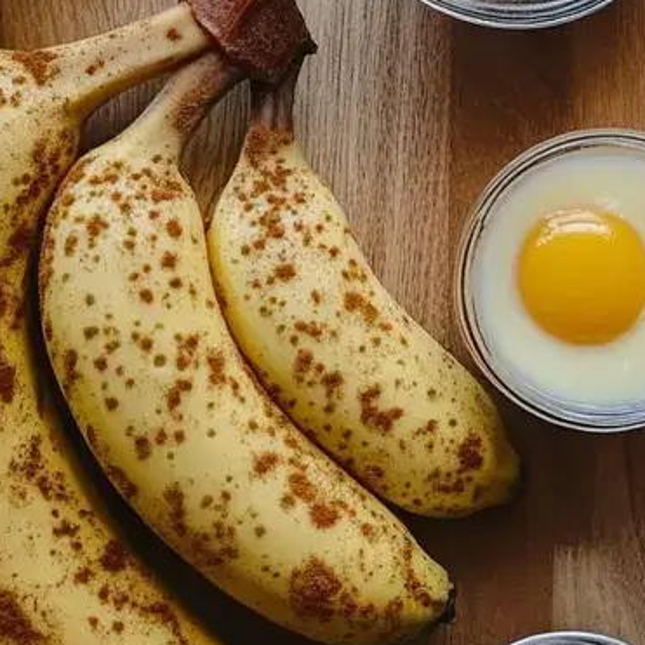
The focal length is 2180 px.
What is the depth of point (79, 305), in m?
0.531
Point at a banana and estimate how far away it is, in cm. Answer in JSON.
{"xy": [6, 419], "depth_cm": 54.0}
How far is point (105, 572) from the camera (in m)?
0.544
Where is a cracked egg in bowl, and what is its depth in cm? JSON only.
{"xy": [607, 279], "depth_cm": 56.0}
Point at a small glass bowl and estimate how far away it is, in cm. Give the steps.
Location: (607, 411)
Endpoints: (583, 428), (635, 129)
Size in pixels = sqrt((635 - 583)^2 + (428 - 129)^2) = 303 px
Physical size: about 7.9 cm
Depth = focal length * physical size / size in pixels = 2180 * 7.9 / 303 = 56.8 cm
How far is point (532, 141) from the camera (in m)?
0.588
